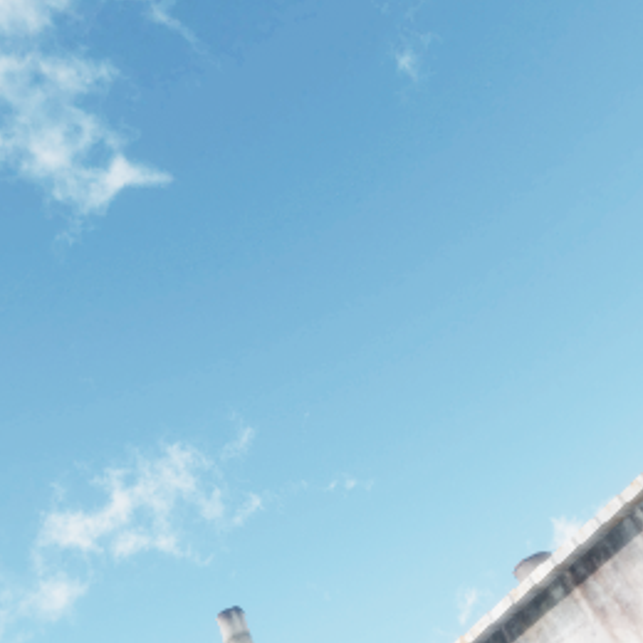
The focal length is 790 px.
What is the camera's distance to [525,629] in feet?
44.7

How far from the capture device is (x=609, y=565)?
41.5 ft

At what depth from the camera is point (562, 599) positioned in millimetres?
13172

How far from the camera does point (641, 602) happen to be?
1202 cm
